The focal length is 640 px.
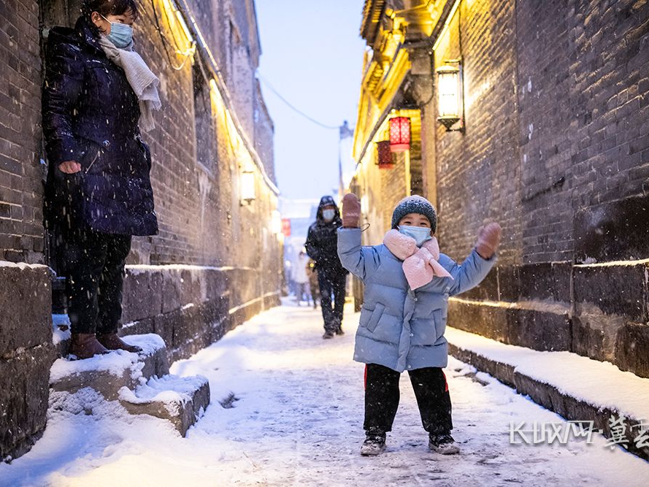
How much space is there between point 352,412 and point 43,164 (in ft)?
8.34

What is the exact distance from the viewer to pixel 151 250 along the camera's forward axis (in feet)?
20.1

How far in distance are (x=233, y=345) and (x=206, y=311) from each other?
0.59 metres

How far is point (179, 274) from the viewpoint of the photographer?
271 inches

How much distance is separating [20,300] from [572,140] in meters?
4.32

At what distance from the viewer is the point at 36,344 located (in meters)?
3.11

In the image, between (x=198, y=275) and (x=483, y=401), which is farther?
(x=198, y=275)

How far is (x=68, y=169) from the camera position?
334cm

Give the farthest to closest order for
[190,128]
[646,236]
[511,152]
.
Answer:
1. [190,128]
2. [511,152]
3. [646,236]

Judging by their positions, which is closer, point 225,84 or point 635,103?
point 635,103

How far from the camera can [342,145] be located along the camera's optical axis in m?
34.6

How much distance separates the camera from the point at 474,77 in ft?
27.9

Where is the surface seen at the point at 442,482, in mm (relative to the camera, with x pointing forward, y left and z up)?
(2833, -528, -1068)

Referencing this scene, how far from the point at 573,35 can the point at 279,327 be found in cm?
788

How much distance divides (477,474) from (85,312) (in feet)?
7.23

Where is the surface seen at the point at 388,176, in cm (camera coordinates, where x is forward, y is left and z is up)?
(1590, -161, 168)

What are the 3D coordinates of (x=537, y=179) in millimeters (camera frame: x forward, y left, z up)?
(6128, -2060, 621)

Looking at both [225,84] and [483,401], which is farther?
[225,84]

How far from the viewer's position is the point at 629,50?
166 inches

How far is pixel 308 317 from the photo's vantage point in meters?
14.7

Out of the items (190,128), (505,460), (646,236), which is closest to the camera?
(505,460)

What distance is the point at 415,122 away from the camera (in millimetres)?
13246

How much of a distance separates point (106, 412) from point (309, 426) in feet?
4.19
